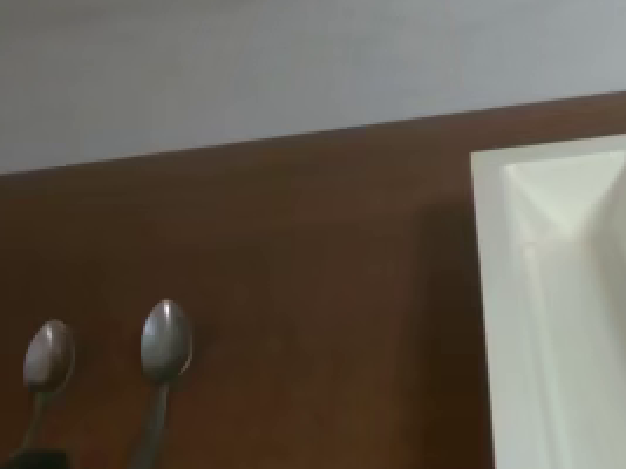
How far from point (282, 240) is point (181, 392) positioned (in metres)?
0.138

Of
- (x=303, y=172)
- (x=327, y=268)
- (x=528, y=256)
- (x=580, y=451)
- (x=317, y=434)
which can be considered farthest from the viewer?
(x=303, y=172)

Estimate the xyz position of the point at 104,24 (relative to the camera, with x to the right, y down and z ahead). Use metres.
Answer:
(-0.160, -0.165, 0.626)

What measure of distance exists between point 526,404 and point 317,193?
0.313m

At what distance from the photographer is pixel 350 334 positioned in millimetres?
402

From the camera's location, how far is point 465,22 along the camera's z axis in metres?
0.580

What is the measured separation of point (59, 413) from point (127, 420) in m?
0.041

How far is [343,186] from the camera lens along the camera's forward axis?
1.800 feet

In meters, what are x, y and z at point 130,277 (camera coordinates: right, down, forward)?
(-0.111, 0.027, 0.503)

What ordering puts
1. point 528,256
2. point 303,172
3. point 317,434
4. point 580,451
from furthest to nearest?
point 303,172 → point 528,256 → point 317,434 → point 580,451

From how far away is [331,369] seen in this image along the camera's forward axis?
1.252ft

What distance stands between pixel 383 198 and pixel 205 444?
8.83 inches

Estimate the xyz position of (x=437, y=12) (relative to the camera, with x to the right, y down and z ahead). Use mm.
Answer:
(97, -172, 579)

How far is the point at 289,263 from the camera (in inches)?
18.76

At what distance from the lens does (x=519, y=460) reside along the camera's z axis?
23.4 cm

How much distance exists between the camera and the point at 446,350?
1.220ft

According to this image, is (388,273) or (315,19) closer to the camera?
(388,273)

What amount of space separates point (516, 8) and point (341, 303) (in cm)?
29.1

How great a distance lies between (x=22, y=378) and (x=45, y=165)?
0.306m

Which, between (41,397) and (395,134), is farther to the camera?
(395,134)

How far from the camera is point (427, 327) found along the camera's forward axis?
0.390 meters

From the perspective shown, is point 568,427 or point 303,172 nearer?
point 568,427

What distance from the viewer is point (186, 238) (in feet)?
1.751
